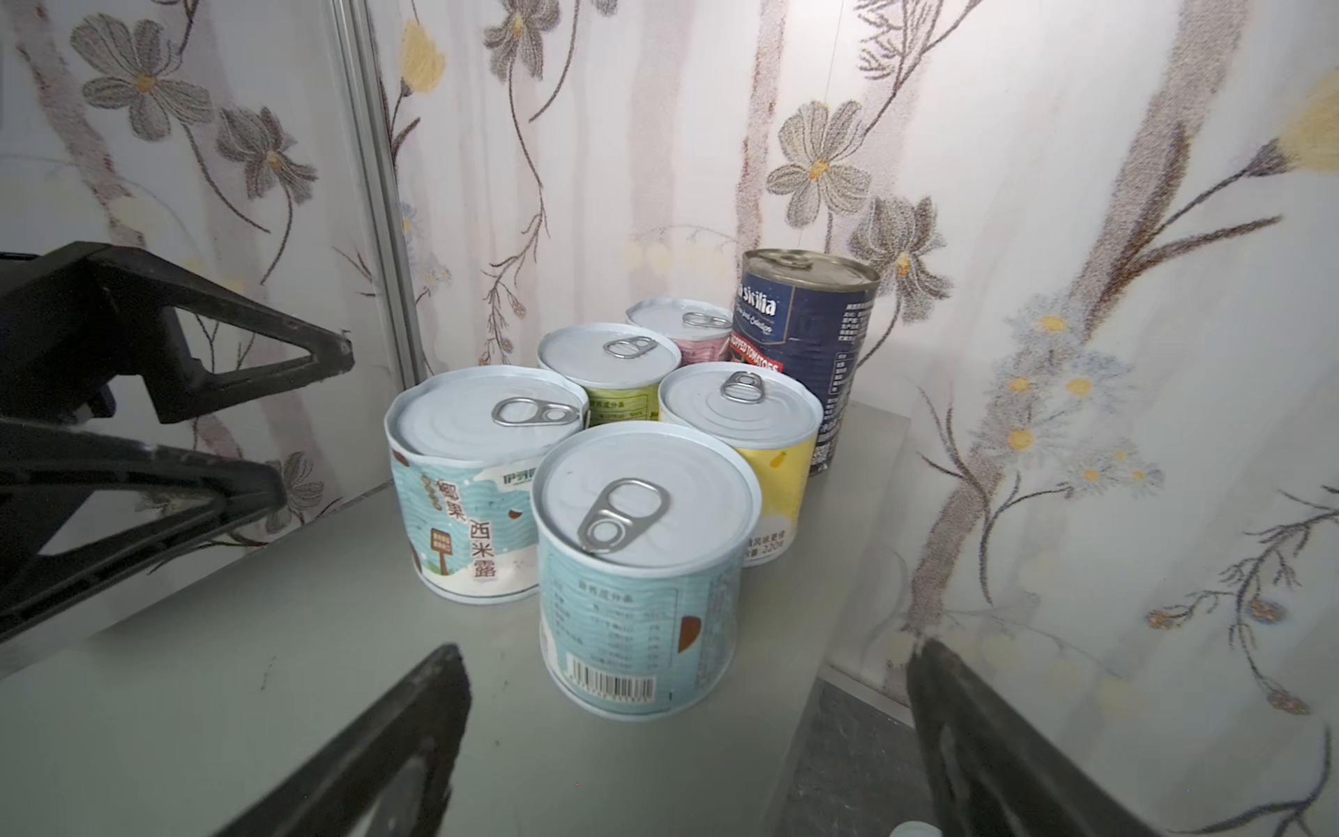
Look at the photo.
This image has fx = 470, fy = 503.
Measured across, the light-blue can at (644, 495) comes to 60 mm.
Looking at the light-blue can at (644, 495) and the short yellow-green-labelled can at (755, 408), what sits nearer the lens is the light-blue can.
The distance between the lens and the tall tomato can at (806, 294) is 226 mm.
